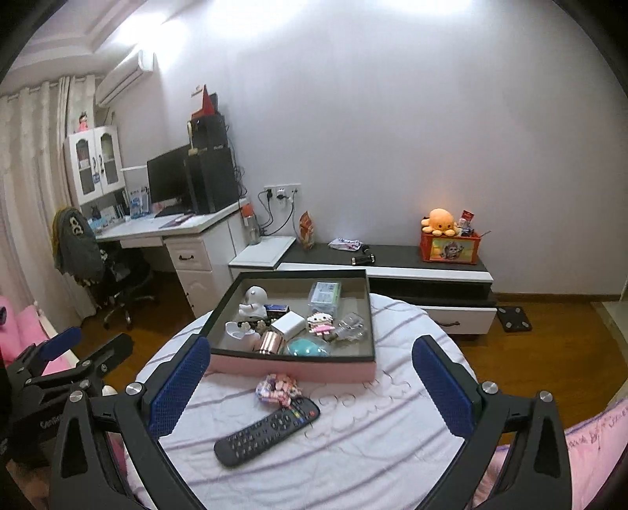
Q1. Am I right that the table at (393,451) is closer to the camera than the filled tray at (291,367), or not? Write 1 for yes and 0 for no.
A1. 1

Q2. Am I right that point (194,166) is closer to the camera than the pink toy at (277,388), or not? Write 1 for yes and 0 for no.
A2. 0

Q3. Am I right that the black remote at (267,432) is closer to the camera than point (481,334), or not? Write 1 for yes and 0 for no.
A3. 1

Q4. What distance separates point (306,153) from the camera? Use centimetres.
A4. 132.2

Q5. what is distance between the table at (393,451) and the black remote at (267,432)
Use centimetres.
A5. 15.8

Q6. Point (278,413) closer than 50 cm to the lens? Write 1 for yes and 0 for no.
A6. 1

